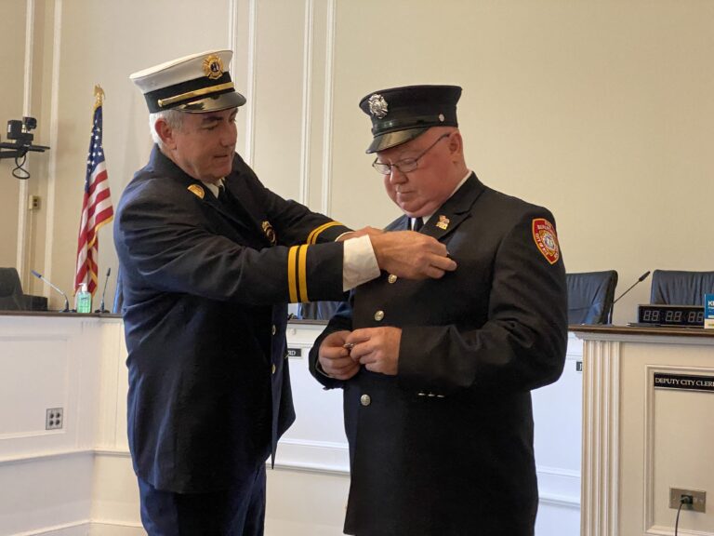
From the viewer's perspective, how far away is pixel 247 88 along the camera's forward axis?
22.2 feet

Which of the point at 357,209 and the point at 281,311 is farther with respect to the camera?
the point at 357,209

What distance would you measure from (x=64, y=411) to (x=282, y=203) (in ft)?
8.50

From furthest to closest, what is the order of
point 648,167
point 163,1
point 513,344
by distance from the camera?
point 163,1
point 648,167
point 513,344

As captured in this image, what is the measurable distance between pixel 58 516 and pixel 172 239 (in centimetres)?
294

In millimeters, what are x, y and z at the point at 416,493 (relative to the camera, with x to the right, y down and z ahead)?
(110, 414, 1554)

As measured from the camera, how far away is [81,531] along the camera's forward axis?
4203 millimetres

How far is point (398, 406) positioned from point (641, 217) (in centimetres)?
426

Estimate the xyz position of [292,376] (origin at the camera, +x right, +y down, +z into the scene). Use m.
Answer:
(-0.31, 0.53, 4.11)

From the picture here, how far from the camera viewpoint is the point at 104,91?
7.48 m

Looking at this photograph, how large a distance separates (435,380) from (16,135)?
6556 millimetres

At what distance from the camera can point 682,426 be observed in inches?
101

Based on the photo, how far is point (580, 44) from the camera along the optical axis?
18.6ft

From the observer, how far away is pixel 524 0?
5.86 metres

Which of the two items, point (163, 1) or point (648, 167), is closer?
point (648, 167)

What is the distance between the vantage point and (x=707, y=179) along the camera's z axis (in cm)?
528

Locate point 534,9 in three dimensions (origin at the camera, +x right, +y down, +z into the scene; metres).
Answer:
(1.22, -1.78, 5.82)

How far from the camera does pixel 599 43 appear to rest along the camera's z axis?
5625mm

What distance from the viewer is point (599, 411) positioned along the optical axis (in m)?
2.66

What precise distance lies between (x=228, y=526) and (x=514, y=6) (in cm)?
492

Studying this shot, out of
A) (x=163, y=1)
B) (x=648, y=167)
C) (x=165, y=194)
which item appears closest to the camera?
(x=165, y=194)

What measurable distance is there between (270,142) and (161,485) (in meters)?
5.16
